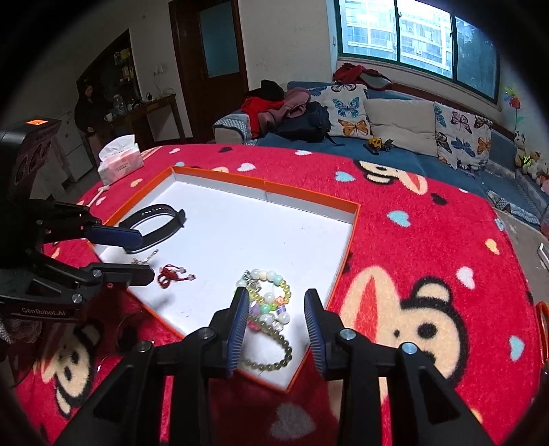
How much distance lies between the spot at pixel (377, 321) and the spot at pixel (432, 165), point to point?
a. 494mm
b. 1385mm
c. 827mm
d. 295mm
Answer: b
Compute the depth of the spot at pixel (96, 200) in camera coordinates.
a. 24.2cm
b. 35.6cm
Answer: b
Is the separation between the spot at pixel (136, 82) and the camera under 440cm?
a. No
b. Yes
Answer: b
